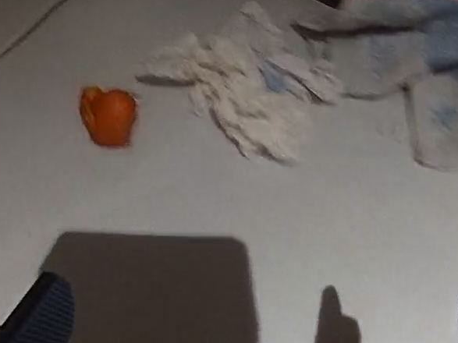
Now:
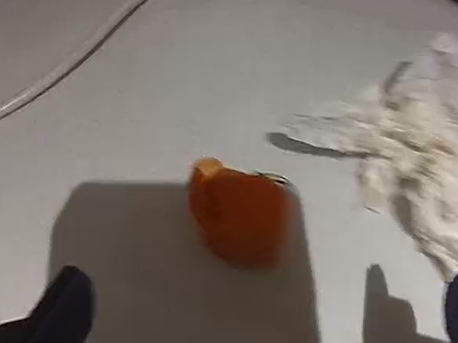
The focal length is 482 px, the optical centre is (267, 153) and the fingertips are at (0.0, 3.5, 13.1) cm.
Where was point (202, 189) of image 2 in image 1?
[87, 105]
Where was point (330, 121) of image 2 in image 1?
[166, 59]
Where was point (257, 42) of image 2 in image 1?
[139, 22]
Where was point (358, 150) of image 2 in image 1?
[187, 78]
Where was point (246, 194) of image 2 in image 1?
[111, 103]
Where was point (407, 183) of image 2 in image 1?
[215, 94]
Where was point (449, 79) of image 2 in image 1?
[253, 30]
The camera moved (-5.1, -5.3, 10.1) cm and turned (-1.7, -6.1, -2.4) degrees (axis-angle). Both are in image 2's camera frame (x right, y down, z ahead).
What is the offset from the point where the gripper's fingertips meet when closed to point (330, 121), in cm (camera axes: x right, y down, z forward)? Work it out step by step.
In image 1: (166, 59)
Lens distortion: small
With the camera's turn undone = (166, 59) rotated by (1.7, 6.1, 2.4) degrees = (222, 43)
Parallax in x = 222 - 330 = -108 px
Pixels from centre = 222 - 267 = -45 px
Depth = (focal length * move right - pixels from centre * move ahead) / parallax = (482 * (-5.1) - (-45) * 10.1) / (-108) = (-2458.2 - (-454.5)) / (-108) = -2003.7 / (-108) = 18.6 cm
Right of the camera = (x - centre x) * depth / focal length = (330 - 267) * 18.6 / 482 = 2.4 cm
Down from the camera = (y - centre y) * depth / focal length = (121 - 153) * 18.6 / 482 = -1.2 cm
Offset = (right, down, depth) - fingertips = (2.4, -1.2, 18.6) - (0.0, 3.5, 13.1) = (2.4, -4.7, 5.5) cm
If I closed now, would that point be between the fingertips? no
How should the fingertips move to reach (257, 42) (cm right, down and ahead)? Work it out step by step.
In image 1: (139, 22)
Lens distortion: too large to triangulate
Depth by eye ~ 24.9 cm
Right of the camera ~ -0.5 cm
Down from the camera ~ -5.9 cm
Offset = (right, down, depth) - fingertips = (-0.5, -5.9, 24.9) - (0.0, 3.5, 13.1) = (-0.5, -9.4, 11.8) cm
If I closed now, would that point be between the fingertips? no
